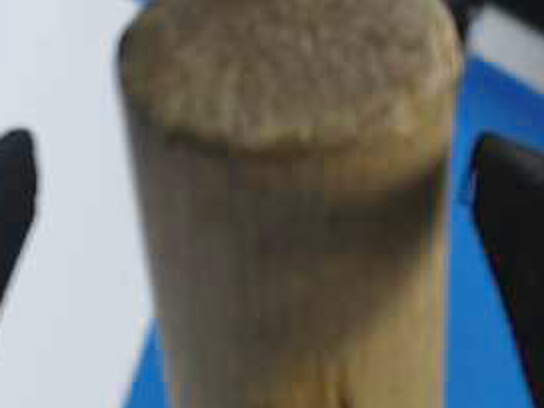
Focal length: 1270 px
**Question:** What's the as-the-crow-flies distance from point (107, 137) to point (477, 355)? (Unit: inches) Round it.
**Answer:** About 8 in apart.

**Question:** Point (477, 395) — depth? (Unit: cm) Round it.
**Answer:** 56 cm from the camera.

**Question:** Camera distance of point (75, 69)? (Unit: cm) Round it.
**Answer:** Approximately 55 cm.

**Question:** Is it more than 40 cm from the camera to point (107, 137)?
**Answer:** Yes.

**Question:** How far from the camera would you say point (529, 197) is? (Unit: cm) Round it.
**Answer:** About 14 cm.

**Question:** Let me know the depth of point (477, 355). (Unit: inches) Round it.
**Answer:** 23 in, roughly.

